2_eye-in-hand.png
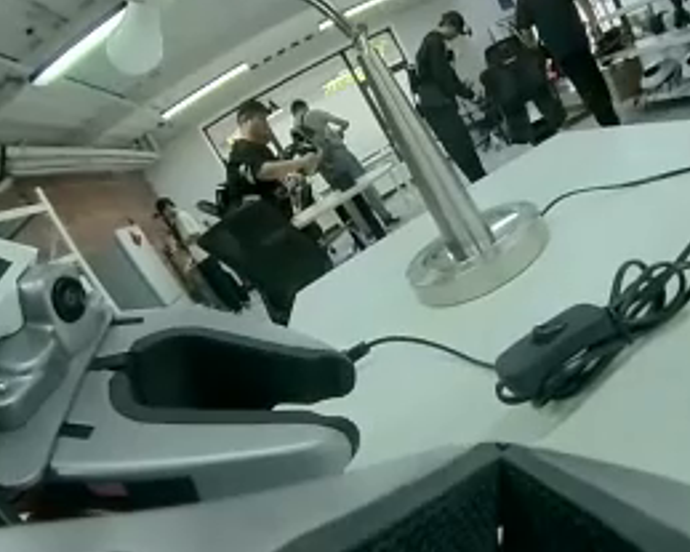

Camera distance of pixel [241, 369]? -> 19.0 cm.
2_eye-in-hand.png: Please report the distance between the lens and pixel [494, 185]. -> 61.9 cm.
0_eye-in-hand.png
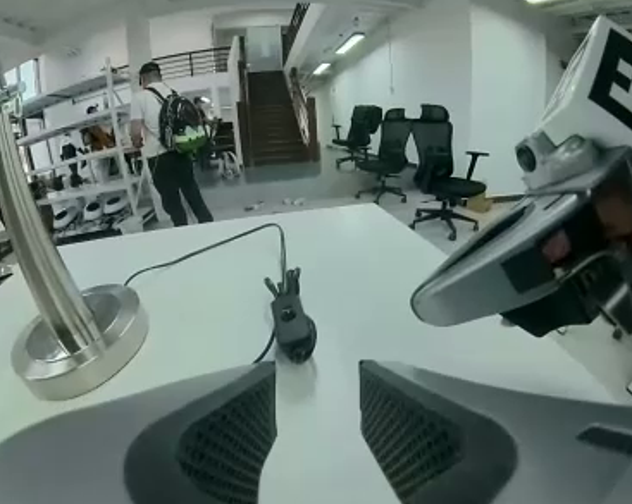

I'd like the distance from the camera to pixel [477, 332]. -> 21.4 cm.
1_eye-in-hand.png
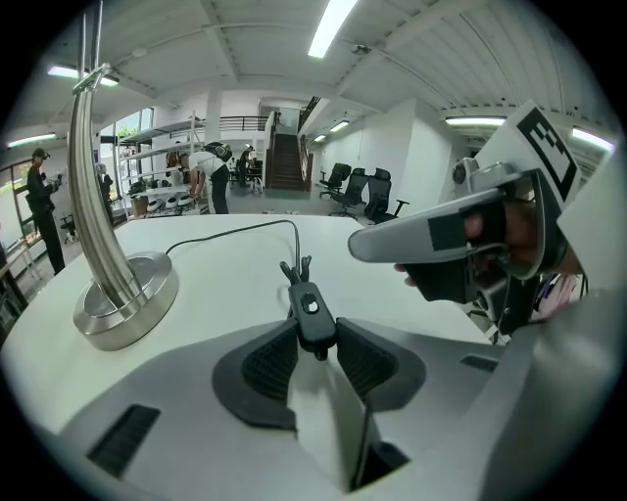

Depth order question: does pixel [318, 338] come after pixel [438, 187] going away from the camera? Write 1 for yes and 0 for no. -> 0
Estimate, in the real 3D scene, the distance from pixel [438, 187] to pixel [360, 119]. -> 283.1 cm.
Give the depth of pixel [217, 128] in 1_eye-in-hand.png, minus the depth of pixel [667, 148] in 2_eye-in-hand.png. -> 172.3 cm.
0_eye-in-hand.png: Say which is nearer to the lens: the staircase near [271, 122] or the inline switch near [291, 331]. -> The inline switch.
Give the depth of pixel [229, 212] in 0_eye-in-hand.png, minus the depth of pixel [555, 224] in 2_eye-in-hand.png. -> 280.0 cm.
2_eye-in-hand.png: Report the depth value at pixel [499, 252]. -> 31.4 cm.
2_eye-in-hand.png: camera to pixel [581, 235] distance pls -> 30.3 cm.
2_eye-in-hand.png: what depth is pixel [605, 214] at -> 30.5 cm.
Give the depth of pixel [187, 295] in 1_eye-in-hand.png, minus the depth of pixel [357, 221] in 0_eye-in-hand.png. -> -34.7 cm.
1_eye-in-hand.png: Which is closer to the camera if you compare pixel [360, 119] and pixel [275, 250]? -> Pixel [275, 250].
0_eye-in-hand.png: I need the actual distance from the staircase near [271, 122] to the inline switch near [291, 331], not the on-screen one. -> 602.4 cm.
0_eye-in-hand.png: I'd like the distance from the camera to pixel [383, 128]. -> 309.5 cm.
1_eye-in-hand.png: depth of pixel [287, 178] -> 487.9 cm.
